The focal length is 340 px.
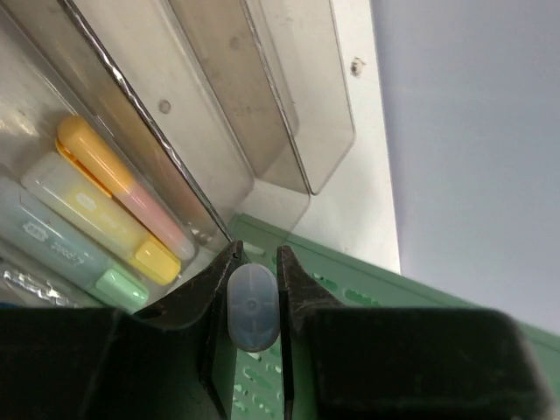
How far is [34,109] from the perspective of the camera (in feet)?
0.54

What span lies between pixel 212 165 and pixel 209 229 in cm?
5.1

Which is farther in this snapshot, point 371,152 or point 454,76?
point 371,152

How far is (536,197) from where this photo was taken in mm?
480

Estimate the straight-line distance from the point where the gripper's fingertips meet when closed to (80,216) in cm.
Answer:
10.7

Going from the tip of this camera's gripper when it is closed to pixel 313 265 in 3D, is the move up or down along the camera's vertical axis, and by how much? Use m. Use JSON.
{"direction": "down", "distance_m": 0.022}

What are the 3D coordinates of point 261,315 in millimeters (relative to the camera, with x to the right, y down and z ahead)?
(-3, 28, 95)

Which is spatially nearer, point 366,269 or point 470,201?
point 366,269

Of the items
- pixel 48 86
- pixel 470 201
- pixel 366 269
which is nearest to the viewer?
pixel 48 86

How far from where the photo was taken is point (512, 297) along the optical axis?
70.8 centimetres

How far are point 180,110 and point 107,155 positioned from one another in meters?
0.07

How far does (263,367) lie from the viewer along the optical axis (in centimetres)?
25.3

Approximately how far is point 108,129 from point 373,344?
202mm

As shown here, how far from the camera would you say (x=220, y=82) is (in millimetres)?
237

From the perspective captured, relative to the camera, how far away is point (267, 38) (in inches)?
10.67

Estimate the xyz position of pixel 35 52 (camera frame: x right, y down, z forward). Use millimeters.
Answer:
(-112, -75, 159)

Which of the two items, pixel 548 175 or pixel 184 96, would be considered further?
pixel 548 175

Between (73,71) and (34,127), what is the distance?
0.110 ft

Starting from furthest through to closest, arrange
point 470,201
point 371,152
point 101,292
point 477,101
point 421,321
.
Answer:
point 470,201, point 371,152, point 477,101, point 101,292, point 421,321

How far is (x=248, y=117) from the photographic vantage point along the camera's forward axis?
0.819ft

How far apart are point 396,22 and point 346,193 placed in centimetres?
21.7

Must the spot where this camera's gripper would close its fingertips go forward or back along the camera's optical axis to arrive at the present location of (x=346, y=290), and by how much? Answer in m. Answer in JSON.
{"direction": "forward", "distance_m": 0.089}

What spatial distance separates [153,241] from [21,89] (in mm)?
108

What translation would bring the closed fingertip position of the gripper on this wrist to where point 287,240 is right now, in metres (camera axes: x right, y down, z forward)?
(0.016, 0.004, 0.122)

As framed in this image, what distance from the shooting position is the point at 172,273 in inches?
9.49

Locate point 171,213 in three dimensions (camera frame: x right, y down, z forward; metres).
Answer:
(-0.072, 0.000, 0.242)

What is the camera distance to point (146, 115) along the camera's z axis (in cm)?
14.8
